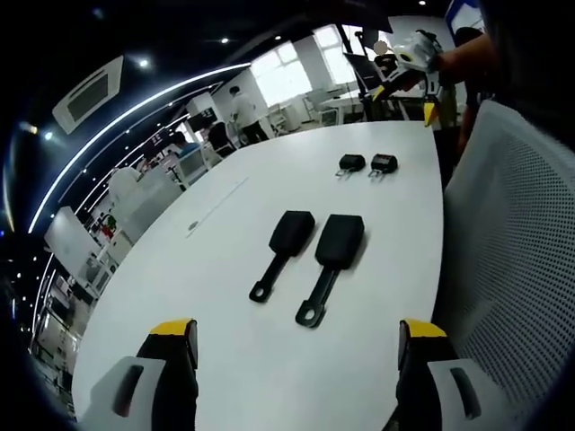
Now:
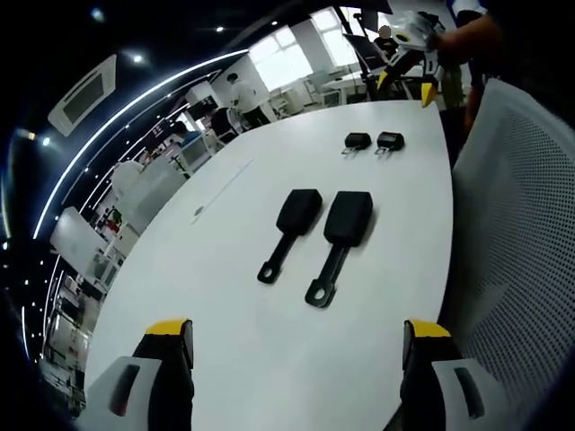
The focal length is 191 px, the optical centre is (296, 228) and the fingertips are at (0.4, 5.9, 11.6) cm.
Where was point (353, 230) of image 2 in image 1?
[344, 253]
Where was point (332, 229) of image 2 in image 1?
[324, 251]
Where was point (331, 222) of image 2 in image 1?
[322, 244]
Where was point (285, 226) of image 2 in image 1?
[277, 247]
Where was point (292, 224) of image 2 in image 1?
[284, 245]
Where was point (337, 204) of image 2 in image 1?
[329, 227]
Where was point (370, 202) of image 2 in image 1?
[361, 226]
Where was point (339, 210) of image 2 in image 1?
[330, 233]
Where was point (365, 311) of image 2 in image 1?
[353, 331]
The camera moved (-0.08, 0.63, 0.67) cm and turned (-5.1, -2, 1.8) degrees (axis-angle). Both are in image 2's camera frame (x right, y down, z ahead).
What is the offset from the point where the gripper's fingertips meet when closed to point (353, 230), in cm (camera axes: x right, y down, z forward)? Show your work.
Same point in image 1: (344, 253)
Lens distortion: small
With the camera's turn undone = (344, 253) rotated by (5.1, 2, -1.8) degrees = (351, 234)
Parallax in y = 234 − 230 = 4 px, too small to triangulate
Estimated depth ≈ 21.3 cm
Right of the camera ≈ 6.6 cm
Down from the camera ≈ 0.3 cm
From the fingertips = (right, down, depth) − fingertips = (6.6, 0.3, 21.3) − (0.4, 5.9, 11.6) = (6.2, -5.6, 9.7) cm
Would the fingertips close on that exact spot? no
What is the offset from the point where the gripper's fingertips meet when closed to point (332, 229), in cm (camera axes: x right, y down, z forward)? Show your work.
Same point in image 1: (324, 251)
Lens distortion: small
With the camera's turn undone = (324, 251) rotated by (5.1, 2, -1.8) degrees = (331, 233)
Parallax in y = 233 − 229 = 4 px, too small to triangulate
Estimated depth ≈ 22.8 cm
Right of the camera ≈ 4.5 cm
Down from the camera ≈ 0.1 cm
From the fingertips = (right, down, depth) − fingertips = (4.5, 0.1, 22.8) − (0.4, 5.9, 11.6) = (4.1, -5.8, 11.2) cm
Would the fingertips close on that exact spot? no
